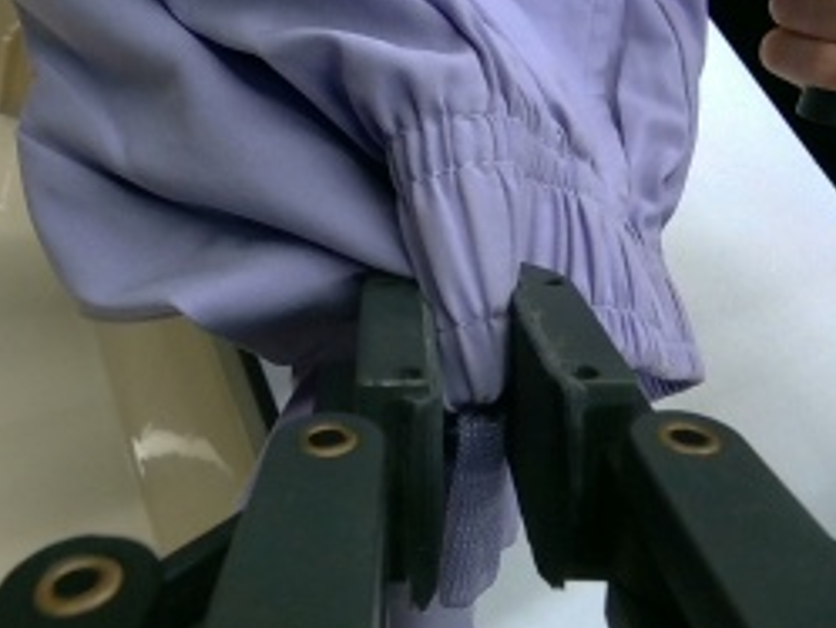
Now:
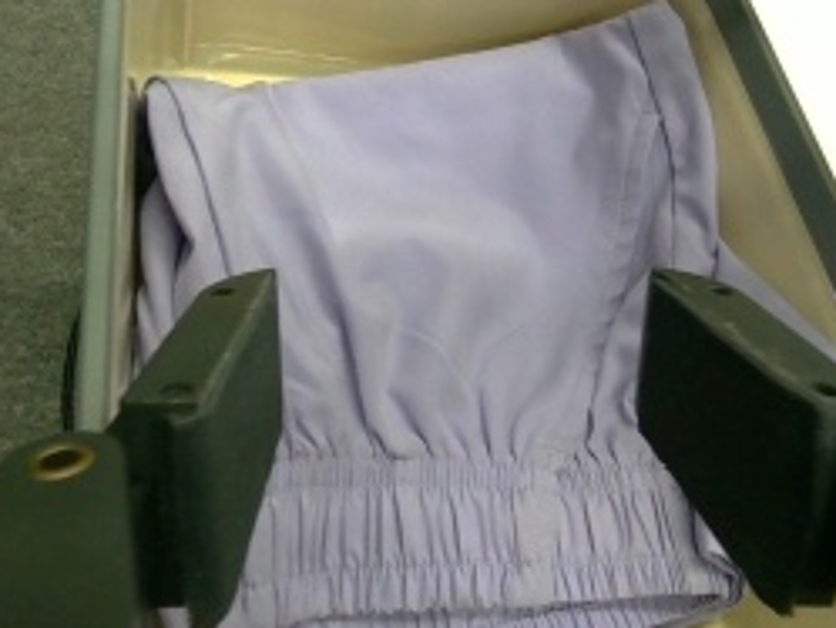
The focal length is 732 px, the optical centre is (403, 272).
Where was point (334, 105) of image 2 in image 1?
out of view
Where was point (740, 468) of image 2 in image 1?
on the gripper
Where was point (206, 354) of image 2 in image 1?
on the gripper
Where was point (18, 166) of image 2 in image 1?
out of view
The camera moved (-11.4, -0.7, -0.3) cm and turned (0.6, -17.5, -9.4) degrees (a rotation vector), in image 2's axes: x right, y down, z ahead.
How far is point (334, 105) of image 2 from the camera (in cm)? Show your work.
Same point in image 1: out of view, so can't triangulate
Estimated depth ≈ 25.3 cm
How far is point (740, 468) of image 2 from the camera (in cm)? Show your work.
Same point in image 1: it moves with the camera, so can't triangulate
Estimated depth ≈ 8.0 cm
